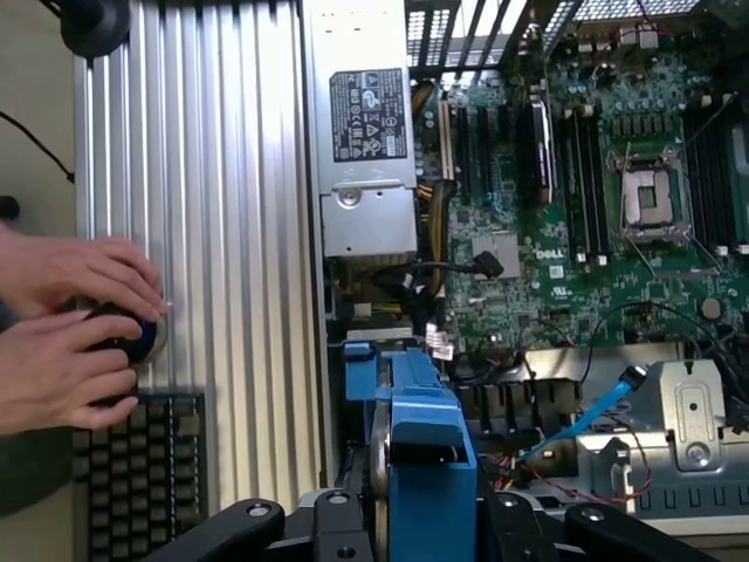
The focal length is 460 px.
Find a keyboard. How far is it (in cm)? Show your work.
Location: (142, 468)
Opposite edges: (75, 477), (205, 473)
Size in the image = √((205 − 75)² + (477 − 473)²) = 130 px
Real size ≈ 12.2 cm
Distance = focal length × real size ÷ size in the image = 460 × 12.2 ÷ 130 = 43.2 cm
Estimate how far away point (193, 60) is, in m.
0.501
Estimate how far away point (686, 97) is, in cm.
46.1
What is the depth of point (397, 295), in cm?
45.4
